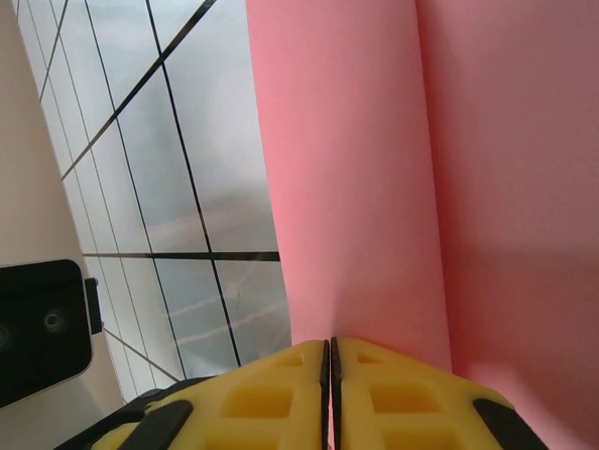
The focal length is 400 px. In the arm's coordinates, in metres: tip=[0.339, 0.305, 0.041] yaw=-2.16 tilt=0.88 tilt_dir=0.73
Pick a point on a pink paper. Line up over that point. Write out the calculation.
Pink paper: at (337, 55)
Going straight down, the gripper lands at: (406, 317)
Offset right in the image ≈ -0.007 m
Offset up in the image ≈ 0.068 m
Image right, in the arm's axes = (cos(yaw), sin(yaw)) = (cos(-2.16), sin(-2.16)) = (-0.556, -0.831)
Image up, in the arm's axes = (-sin(yaw), cos(yaw)) = (0.831, -0.556)
Move = offset right × image right + offset up × image up = -0.007 × (-0.556, -0.831) + 0.068 × (0.831, -0.556) = (0.060, -0.032) m
Target = tip + move = (0.339, 0.305) + (0.060, -0.032) = (0.399, 0.273) m
Distance to move = √(0.060² + (-0.032)²) = 0.068 m
Lined up before the move (within 0.02 m)? 0.068 ≥ 0.02, so no
